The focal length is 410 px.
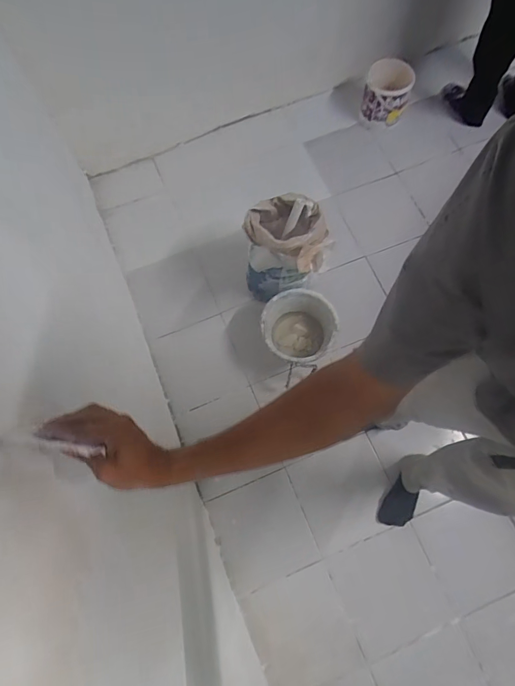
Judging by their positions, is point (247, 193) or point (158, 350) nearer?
point (158, 350)

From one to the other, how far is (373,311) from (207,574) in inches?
48.57

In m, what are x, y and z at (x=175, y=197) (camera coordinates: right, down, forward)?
(-0.421, -0.753, 2.101)

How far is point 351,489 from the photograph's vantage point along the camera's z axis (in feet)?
4.584

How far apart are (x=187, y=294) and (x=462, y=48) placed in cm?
159.8

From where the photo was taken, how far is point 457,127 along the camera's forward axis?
1.850 m

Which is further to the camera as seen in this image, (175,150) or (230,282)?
(175,150)

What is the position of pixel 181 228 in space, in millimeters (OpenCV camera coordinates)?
(-405, -613, 2171)

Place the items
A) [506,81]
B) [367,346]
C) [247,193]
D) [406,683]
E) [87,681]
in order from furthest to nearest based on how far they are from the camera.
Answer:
[247,193] → [506,81] → [406,683] → [87,681] → [367,346]

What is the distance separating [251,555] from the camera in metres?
1.349

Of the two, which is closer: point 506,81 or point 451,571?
point 451,571

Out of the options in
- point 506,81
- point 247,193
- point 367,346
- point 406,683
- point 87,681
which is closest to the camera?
point 367,346

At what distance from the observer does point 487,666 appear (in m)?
1.258

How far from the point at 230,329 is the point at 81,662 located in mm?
1092

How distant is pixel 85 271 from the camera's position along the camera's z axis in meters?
1.948

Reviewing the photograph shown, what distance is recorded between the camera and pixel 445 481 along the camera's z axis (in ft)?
3.446

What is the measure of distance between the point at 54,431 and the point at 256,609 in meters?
1.179

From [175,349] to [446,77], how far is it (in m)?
1.688

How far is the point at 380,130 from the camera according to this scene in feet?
6.197

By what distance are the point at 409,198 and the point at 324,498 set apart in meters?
1.364

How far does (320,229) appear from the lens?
1206 mm

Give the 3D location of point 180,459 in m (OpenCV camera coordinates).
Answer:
(-0.087, 0.132, 0.460)

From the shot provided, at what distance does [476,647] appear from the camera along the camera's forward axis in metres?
1.275
